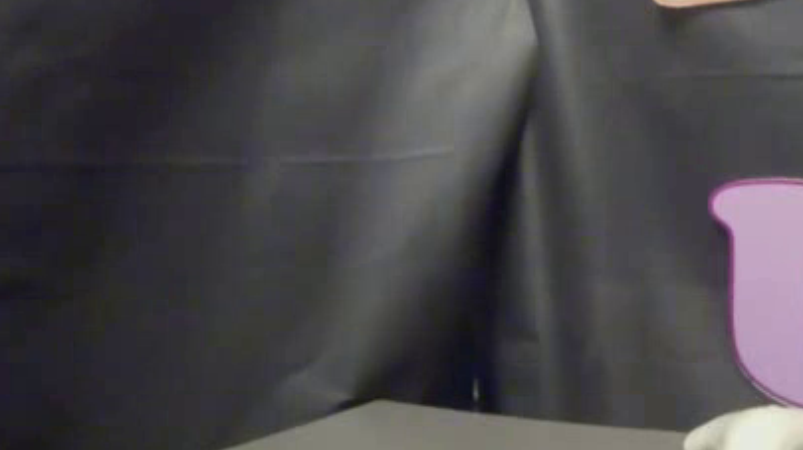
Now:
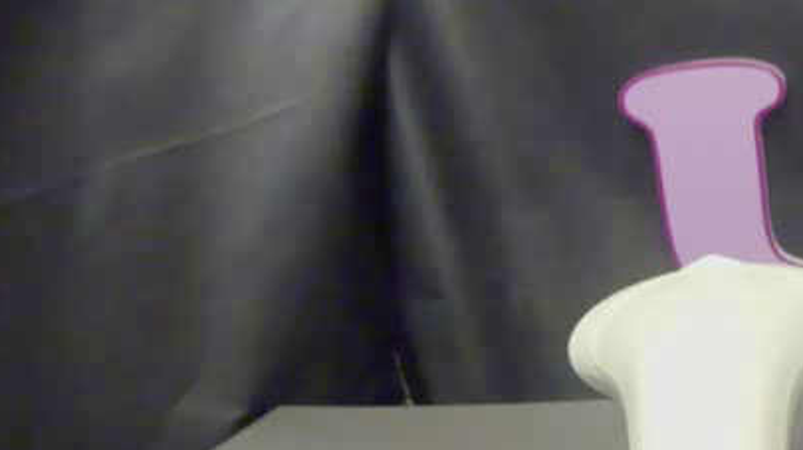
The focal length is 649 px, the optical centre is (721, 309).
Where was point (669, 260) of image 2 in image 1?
[727, 345]
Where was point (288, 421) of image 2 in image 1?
[385, 411]
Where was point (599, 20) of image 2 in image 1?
[702, 131]
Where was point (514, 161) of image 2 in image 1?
[612, 238]
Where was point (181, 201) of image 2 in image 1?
[333, 210]
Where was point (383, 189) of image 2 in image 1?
[499, 241]
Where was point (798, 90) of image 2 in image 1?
out of view
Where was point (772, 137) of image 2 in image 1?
out of view
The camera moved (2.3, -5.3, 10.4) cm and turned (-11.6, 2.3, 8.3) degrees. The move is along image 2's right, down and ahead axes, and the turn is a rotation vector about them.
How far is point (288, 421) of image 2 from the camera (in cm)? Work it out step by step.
Same point in image 1: (385, 411)
Lens distortion: too large to triangulate
Depth by eye ≈ 37.7 cm
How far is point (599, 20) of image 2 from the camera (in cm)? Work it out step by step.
Same point in image 1: (702, 131)
Lens distortion: too large to triangulate
Depth by eye ≈ 53.9 cm
